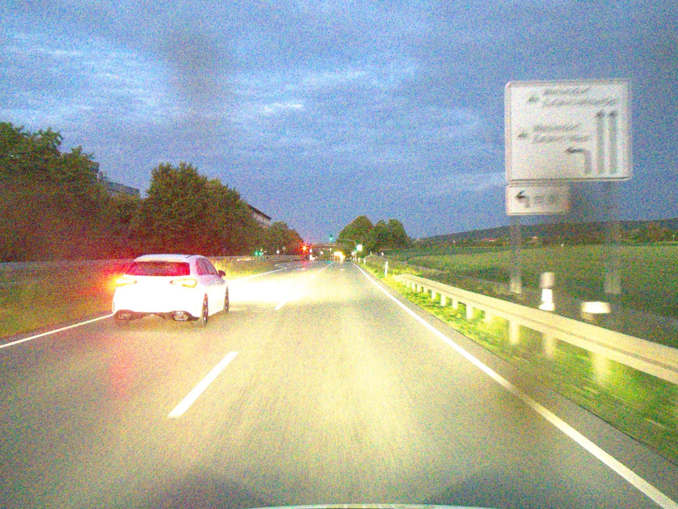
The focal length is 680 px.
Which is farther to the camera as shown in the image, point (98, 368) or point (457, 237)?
point (457, 237)

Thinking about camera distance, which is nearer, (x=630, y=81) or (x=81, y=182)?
(x=630, y=81)

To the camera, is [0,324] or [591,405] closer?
[591,405]

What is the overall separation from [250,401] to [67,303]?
32.4 feet

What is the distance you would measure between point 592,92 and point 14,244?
1676 inches

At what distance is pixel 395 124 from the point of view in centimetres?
1464

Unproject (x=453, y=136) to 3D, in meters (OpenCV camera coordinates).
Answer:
(2.44, -2.41, 14.59)

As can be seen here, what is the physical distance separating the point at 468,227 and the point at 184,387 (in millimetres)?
8580

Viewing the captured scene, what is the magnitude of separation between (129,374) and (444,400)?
13.0 ft

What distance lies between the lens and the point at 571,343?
10.2m

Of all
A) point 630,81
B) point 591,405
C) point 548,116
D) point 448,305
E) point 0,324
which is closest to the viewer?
point 591,405

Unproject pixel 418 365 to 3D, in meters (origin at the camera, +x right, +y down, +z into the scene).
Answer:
(1.11, 1.46, 9.45)

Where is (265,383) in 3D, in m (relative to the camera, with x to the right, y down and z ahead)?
(-0.86, 1.45, 8.06)

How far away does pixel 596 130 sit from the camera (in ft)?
46.7

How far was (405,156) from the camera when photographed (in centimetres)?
1488

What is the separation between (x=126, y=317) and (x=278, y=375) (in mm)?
4567

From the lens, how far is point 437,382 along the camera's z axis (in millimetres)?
8223

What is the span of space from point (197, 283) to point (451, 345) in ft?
15.9

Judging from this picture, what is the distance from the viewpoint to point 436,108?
47.9 feet

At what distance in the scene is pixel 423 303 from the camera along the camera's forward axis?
2074cm

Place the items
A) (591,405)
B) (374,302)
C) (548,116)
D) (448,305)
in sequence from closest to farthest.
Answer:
1. (591,405)
2. (548,116)
3. (448,305)
4. (374,302)

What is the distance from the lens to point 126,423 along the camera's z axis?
19.9 ft

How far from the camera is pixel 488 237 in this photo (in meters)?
14.6
